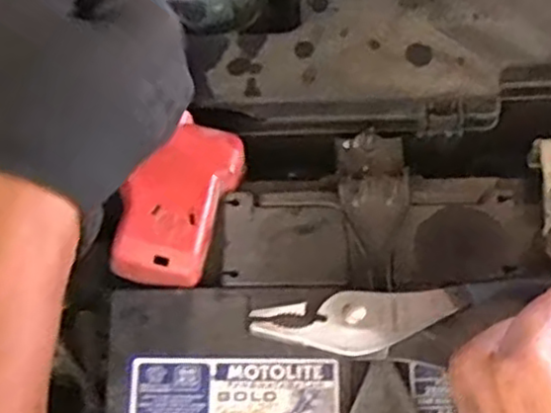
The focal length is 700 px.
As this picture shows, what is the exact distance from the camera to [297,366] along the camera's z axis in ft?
1.154

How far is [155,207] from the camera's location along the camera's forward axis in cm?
36.4

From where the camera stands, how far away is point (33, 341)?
0.858ft

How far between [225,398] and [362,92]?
0.190m

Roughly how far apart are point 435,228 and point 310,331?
0.326 feet

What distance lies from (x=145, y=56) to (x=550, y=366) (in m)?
0.206

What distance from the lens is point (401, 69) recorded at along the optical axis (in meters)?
0.413

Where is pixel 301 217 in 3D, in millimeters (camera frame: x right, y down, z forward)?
(14, 7, 377)

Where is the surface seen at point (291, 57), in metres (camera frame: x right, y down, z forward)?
(0.010, -0.086, 0.423)

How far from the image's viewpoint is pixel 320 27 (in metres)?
0.429

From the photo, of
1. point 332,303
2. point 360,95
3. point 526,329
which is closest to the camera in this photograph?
point 526,329

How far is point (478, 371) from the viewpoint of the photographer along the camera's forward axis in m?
0.225

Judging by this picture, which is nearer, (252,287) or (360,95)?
(252,287)

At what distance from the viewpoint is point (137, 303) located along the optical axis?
365 mm

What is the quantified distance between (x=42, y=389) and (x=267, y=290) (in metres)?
0.137

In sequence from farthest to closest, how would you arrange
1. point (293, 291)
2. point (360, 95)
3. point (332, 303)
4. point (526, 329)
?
point (360, 95) → point (293, 291) → point (332, 303) → point (526, 329)

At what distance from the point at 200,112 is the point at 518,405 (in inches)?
10.88

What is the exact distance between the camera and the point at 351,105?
16.54 inches

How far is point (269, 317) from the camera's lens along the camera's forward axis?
1.052ft

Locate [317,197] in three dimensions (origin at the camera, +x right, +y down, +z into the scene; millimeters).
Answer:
(23, -5, 382)

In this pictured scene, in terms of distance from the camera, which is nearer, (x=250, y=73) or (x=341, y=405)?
(x=341, y=405)

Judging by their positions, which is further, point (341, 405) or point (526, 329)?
point (341, 405)
